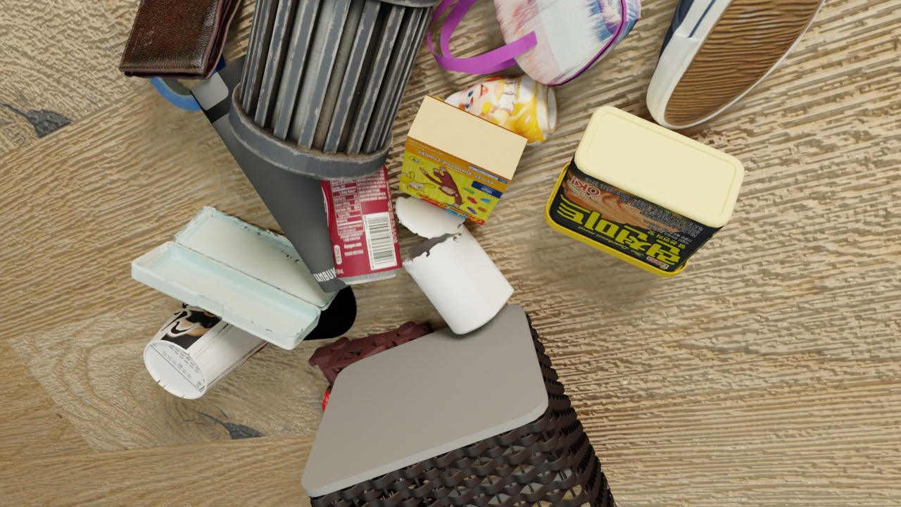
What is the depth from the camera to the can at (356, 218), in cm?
61.2
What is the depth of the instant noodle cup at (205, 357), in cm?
79.6
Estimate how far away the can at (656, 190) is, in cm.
53.1
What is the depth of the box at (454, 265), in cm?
64.7
